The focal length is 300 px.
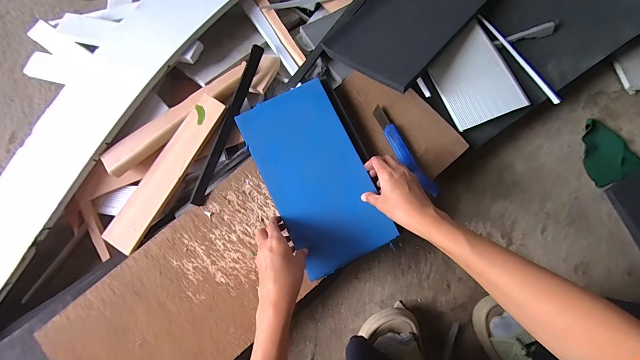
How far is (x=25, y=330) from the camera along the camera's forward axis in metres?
0.46

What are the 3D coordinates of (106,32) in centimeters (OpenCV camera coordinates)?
(-38.4, -26.5, 54.1)

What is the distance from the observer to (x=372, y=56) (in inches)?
20.35

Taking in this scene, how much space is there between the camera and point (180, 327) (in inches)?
17.95

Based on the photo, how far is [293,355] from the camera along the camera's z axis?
51.4 cm

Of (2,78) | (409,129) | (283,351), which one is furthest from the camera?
(2,78)

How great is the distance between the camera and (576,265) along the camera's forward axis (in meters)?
0.52

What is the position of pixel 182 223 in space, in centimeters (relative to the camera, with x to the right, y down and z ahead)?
(-22.1, 7.0, 48.3)

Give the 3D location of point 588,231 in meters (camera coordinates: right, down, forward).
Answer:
(0.487, 0.093, 0.543)

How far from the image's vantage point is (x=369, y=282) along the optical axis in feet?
1.74

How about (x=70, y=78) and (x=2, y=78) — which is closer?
(x=70, y=78)

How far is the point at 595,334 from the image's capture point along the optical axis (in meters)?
0.24

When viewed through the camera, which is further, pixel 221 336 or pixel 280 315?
pixel 221 336

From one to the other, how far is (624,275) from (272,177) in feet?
2.05

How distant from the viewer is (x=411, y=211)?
0.37m

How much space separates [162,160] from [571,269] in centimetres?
71.9

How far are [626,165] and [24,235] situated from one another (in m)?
1.13

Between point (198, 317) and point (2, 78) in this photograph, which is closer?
point (198, 317)

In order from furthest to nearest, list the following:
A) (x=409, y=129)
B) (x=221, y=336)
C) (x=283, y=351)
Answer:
(x=409, y=129) → (x=221, y=336) → (x=283, y=351)

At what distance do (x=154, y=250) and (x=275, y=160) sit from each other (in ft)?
0.78

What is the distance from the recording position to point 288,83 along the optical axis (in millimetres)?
532

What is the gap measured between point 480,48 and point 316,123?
0.32 m

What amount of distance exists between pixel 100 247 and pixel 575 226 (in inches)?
33.06
